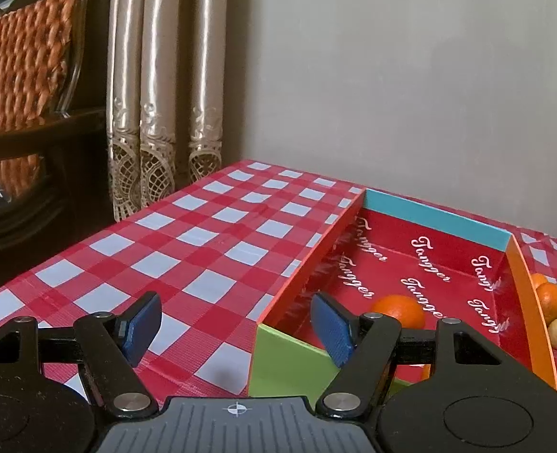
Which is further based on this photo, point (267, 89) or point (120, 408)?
point (267, 89)

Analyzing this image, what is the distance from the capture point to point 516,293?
24.6cm

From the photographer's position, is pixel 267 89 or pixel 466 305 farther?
pixel 267 89

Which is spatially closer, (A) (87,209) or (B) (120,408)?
(B) (120,408)

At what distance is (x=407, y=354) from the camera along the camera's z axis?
0.09 meters

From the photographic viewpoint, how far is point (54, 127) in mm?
506

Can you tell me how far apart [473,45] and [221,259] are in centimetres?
49.2

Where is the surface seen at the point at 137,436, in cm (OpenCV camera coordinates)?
(-2.3, 3.6, 5.0)

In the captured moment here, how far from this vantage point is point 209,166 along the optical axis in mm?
616

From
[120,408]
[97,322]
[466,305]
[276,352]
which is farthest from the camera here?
[466,305]

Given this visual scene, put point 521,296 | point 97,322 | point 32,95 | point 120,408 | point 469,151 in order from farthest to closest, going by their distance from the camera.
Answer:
point 32,95 > point 469,151 > point 521,296 > point 97,322 > point 120,408

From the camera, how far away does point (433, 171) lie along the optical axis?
0.55m

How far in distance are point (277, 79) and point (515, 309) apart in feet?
1.71

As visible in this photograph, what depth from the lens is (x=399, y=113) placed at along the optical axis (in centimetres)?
53.7

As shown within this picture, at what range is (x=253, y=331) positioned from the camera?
9.32 inches

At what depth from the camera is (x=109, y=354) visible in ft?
0.24

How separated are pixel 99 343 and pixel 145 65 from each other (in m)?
0.53

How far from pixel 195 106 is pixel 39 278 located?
41.5cm

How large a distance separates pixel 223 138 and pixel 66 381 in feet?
1.90

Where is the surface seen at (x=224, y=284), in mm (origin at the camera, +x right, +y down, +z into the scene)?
(-43, 47, 282)

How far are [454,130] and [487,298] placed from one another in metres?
0.32

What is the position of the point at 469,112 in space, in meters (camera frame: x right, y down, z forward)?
(0.309, -0.174, 0.490)

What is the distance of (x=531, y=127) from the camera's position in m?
0.45
